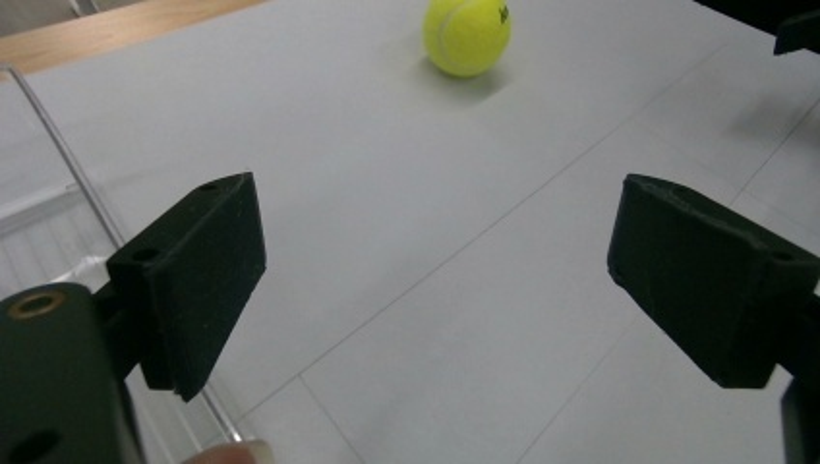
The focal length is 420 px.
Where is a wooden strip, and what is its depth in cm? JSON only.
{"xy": [64, 43], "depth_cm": 35.9}
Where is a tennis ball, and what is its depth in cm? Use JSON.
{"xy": [465, 24], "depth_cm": 29.1}
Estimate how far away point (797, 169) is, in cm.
31.3
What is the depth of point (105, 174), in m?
0.25
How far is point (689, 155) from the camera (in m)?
0.31
